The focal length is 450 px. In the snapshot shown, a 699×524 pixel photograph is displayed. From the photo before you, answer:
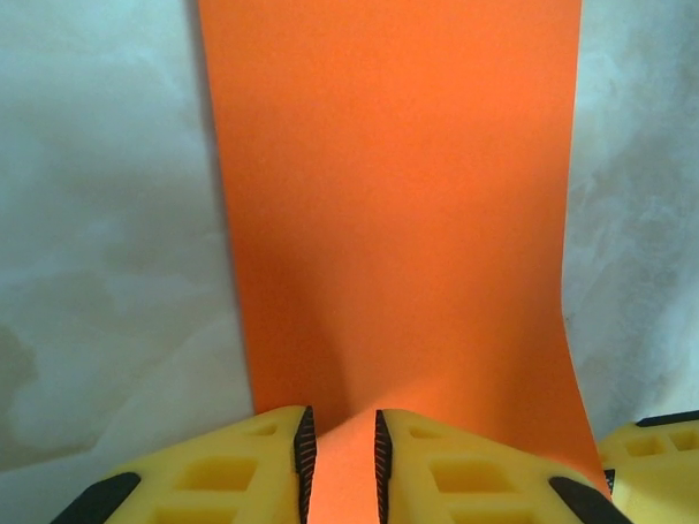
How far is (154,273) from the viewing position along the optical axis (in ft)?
0.24

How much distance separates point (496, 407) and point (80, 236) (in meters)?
0.11

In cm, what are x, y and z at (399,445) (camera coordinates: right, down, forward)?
(0.8, 3.0, 7.4)

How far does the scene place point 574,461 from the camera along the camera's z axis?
0.470 ft

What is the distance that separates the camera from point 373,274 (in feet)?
0.31

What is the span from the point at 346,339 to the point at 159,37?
0.06 meters

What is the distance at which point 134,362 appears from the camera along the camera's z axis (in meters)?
0.07

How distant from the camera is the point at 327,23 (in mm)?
79

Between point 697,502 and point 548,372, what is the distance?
0.168 feet

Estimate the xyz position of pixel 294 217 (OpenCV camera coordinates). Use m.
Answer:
(-0.010, -0.008, 0.083)

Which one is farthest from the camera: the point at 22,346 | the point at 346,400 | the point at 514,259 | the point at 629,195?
the point at 629,195

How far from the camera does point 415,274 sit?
4.03 inches

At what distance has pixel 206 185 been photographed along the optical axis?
0.07m

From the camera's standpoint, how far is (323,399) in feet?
0.31

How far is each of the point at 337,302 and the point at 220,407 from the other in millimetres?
30

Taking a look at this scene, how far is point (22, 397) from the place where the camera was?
6.5cm

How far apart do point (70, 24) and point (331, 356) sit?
0.231ft

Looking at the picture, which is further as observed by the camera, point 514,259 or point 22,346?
point 514,259

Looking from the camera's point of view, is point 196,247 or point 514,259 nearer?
point 196,247

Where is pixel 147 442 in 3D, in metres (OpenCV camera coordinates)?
(-0.035, 0.031, 0.076)

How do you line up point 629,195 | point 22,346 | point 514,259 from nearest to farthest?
point 22,346, point 514,259, point 629,195

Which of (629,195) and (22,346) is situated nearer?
(22,346)
